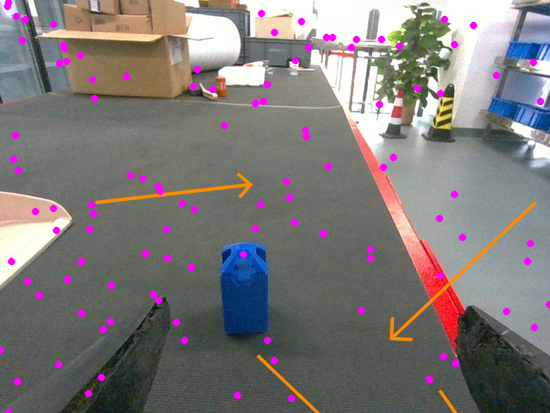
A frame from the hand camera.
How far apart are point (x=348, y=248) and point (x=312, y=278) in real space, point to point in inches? ~3.9 inches
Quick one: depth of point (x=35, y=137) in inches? ~37.4 inches
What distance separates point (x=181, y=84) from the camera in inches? ~62.8 inches
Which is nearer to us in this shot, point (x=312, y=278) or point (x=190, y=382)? point (x=190, y=382)
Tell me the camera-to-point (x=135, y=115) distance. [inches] ~47.5 inches
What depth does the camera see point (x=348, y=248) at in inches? ~20.5 inches
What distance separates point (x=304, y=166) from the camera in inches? ~33.2 inches
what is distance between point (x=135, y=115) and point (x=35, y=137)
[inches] ~13.2 inches
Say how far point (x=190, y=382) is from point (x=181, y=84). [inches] ~60.6 inches
